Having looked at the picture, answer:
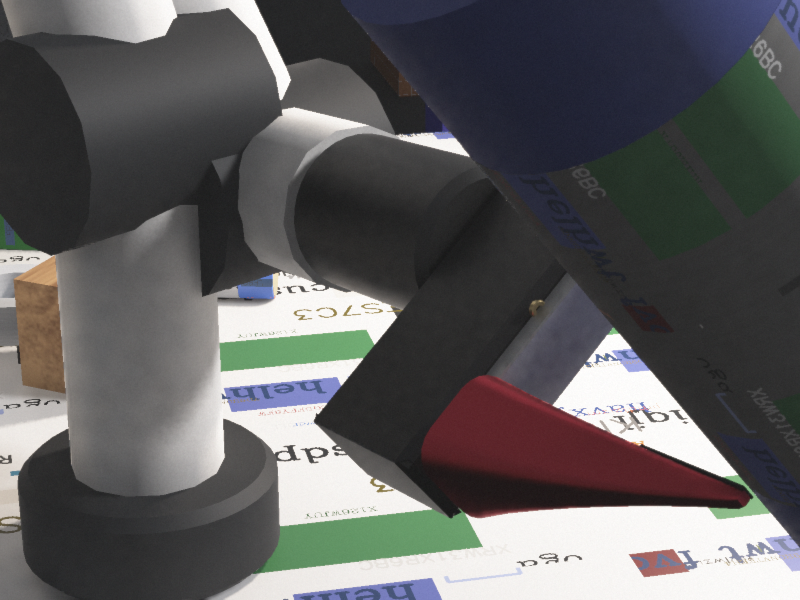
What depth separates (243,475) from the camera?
666 mm

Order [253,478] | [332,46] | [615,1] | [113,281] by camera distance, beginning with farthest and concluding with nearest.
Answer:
[332,46]
[253,478]
[113,281]
[615,1]

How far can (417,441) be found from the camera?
0.488 m

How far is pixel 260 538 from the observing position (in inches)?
26.16

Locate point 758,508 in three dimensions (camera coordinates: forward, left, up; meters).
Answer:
(0.715, -0.135, -0.079)

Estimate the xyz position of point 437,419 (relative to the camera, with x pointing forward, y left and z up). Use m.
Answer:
(0.480, -0.009, -0.030)

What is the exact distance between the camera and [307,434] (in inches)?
30.51

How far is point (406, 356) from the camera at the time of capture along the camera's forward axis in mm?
514

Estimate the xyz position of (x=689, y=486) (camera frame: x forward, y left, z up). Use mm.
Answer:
(432, -66, -43)

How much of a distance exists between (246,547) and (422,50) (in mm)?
353

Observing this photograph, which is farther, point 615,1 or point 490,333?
point 490,333

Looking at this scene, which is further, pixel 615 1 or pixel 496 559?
pixel 496 559

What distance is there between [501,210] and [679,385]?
14.8 cm

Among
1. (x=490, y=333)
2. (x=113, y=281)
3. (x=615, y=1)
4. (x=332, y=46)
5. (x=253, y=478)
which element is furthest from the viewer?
(x=332, y=46)

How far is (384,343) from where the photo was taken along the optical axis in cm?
52.4

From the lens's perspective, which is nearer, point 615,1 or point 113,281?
point 615,1

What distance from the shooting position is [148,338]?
63.0 centimetres

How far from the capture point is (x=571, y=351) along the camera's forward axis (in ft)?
1.640

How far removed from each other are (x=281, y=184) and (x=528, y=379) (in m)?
0.136

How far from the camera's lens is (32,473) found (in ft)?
2.192

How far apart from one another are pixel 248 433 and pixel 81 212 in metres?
0.137

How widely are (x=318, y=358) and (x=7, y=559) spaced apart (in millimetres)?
206

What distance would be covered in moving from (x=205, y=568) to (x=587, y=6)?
0.370 m
